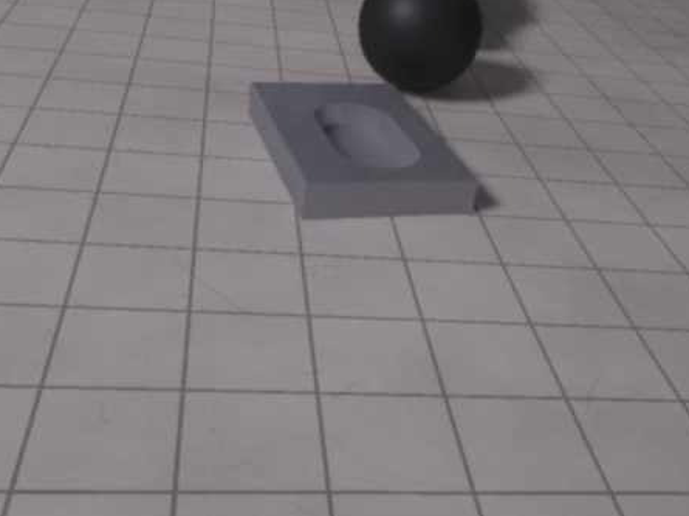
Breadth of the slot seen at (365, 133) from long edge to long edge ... 2 cm
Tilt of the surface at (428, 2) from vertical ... 39 degrees
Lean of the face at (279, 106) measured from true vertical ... 90 degrees
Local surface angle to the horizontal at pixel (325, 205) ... 90 degrees
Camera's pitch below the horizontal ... 31 degrees
